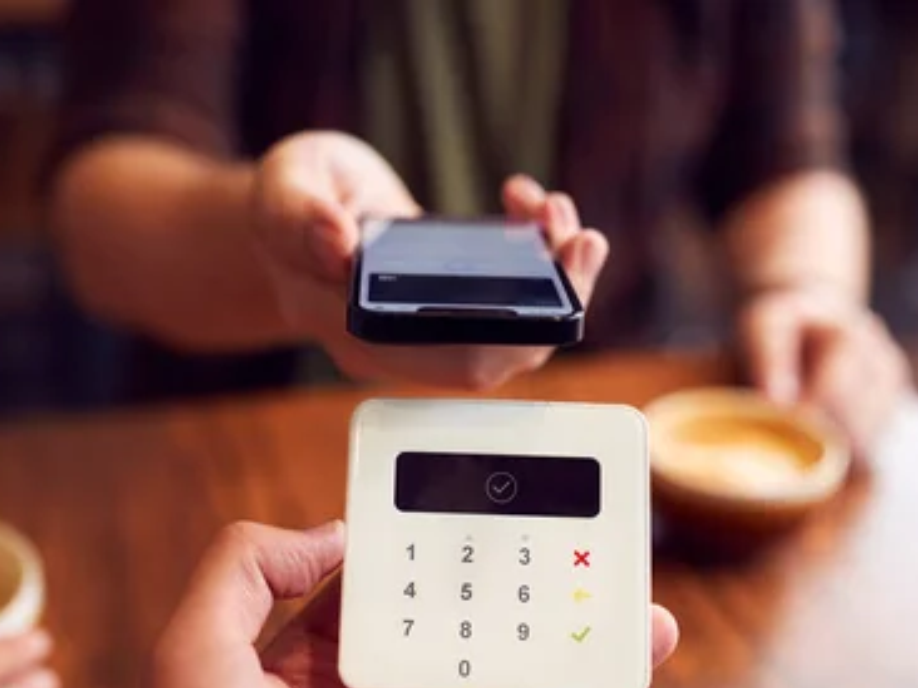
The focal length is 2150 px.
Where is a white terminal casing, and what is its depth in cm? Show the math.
Pixel: (497, 551)
Edge pixels: (347, 531), (648, 573)
Apparent size = sqrt((648 - 347)^2 + (573 - 531)^2) = 304 px
Real size ≈ 8.7 cm
Depth = focal length * real size / apparent size = 2150 * 8.7 / 304 = 61.5 cm
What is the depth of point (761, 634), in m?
0.85
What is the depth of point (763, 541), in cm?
87.9
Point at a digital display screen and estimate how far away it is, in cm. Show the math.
Pixel: (497, 485)
Edge pixels: (395, 480), (600, 488)
Apparent size = sqrt((600 - 395)^2 + (488 - 480)^2) = 205 px
Real size ≈ 5.9 cm
Depth = focal length * real size / apparent size = 2150 * 5.9 / 205 = 61.9 cm
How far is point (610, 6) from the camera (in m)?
1.10
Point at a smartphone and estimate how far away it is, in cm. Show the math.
Pixel: (460, 284)
Edge pixels: (352, 274), (580, 300)
Apparent size = sqrt((580 - 352)^2 + (300 - 274)^2) = 229 px
Real size ≈ 6.5 cm
Depth = focal length * real size / apparent size = 2150 * 6.5 / 229 = 61.0 cm
